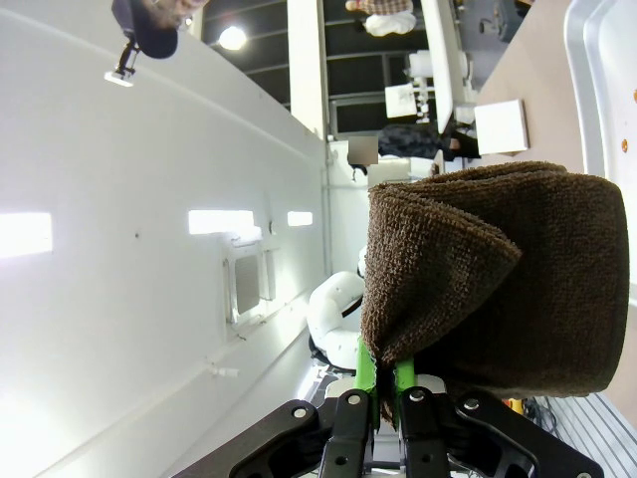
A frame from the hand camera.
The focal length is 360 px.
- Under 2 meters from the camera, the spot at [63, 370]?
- Yes.
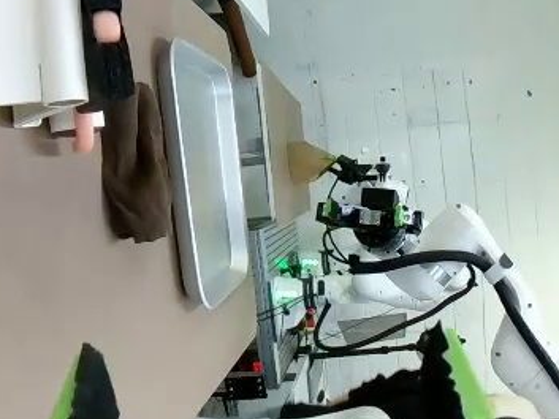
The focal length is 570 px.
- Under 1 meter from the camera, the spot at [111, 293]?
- Yes.
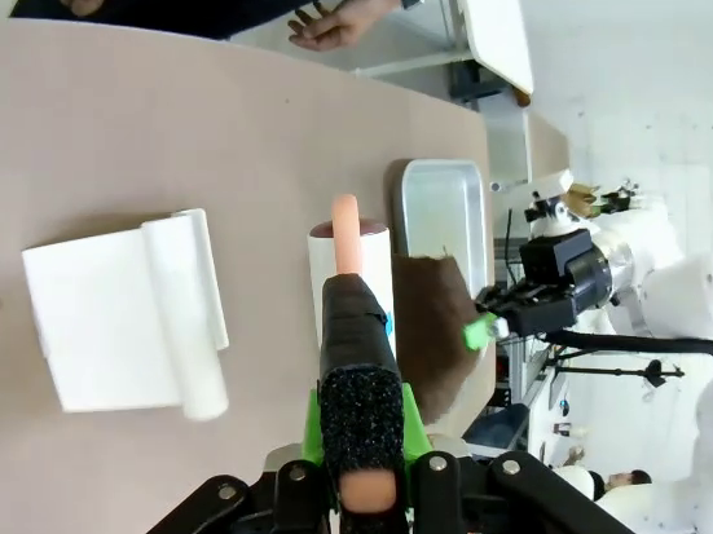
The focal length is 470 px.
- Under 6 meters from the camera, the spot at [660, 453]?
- Yes.
